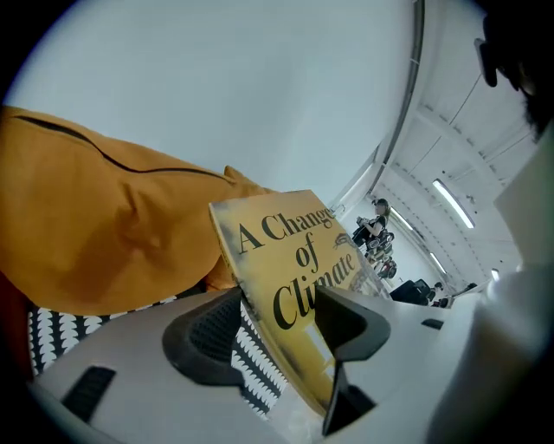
is there a book here
Yes.
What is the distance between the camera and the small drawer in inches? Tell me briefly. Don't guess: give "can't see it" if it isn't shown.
can't see it
how far away is point (182, 182) from point (242, 277)
Give it in inches. Tell me briefly.
About 7 inches, straight-line.
